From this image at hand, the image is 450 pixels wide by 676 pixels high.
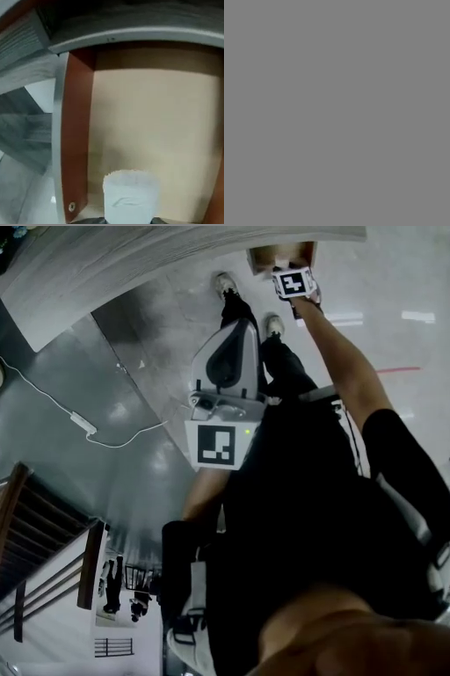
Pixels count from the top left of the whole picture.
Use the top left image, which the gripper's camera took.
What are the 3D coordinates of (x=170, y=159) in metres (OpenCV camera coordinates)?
(0.067, 0.052, 0.131)

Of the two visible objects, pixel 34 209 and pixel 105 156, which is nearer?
pixel 105 156

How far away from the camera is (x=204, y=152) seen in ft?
0.389

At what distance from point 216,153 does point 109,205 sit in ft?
0.437

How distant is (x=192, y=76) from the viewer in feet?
0.442

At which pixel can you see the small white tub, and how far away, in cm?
(130, 204), 7.1 cm

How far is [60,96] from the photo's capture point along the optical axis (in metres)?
0.124

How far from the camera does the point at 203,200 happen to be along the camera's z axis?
4.23 inches

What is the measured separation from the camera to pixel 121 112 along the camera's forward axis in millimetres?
156

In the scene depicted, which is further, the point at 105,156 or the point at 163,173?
the point at 105,156

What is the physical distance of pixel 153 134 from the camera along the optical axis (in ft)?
0.461

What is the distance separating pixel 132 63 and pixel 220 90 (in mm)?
108

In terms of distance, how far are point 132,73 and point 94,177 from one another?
5.58 inches

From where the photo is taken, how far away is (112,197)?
77mm

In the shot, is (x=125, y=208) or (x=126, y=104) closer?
(x=125, y=208)

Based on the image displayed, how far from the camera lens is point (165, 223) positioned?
2.46 inches

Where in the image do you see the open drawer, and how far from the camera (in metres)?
(159, 121), 0.140 metres

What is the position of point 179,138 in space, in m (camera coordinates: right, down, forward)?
(0.076, 0.026, 0.131)

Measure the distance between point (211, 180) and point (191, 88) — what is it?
11.4cm
